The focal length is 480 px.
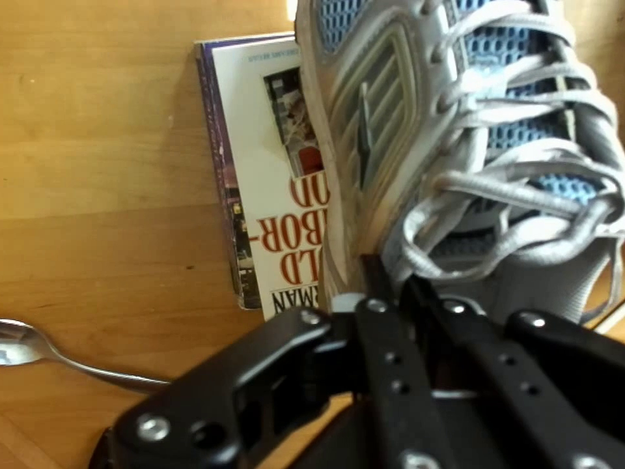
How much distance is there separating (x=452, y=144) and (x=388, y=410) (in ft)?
0.284

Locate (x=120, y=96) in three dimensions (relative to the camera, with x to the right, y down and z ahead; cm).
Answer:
(-11.6, -8.3, 28.4)

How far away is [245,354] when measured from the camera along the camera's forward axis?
105 millimetres

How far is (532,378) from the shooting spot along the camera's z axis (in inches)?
3.65

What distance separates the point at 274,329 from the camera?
0.115 m

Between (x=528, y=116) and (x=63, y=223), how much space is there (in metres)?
0.283

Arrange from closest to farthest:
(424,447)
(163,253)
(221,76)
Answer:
(424,447) < (221,76) < (163,253)

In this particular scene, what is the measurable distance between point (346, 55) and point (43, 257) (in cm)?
25.2

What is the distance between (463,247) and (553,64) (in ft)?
0.199

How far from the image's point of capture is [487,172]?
13.6 cm

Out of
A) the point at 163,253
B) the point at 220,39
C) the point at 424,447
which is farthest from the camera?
the point at 163,253

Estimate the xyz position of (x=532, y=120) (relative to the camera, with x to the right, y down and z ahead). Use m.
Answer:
(0.064, -0.034, 0.143)

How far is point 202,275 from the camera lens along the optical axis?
1.094ft

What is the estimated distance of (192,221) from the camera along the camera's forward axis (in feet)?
1.042

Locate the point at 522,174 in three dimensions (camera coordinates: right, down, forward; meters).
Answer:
(0.059, -0.017, 0.136)

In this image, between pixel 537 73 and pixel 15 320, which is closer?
pixel 537 73

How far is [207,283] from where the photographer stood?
336 mm

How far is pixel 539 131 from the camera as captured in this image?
0.143 m

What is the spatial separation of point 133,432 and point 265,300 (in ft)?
0.696

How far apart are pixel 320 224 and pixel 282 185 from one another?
0.032 m

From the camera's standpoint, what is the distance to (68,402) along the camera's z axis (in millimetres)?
363

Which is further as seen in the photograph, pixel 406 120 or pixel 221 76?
pixel 221 76

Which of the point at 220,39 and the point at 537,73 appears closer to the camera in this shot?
the point at 537,73
